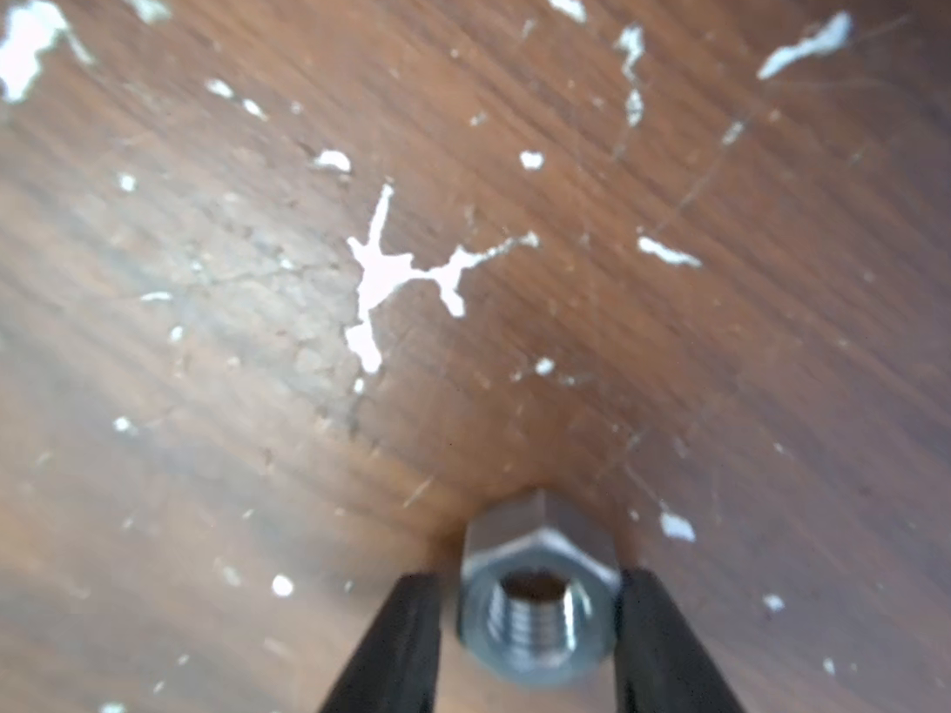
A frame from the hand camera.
Input: What would you say the width of the shiny silver hexagonal nut is, in millimetres? Leave out the unit.
Output: 24
Input: From the camera, how far is the shiny silver hexagonal nut, in millimetres? Leave out the unit.
Output: 89
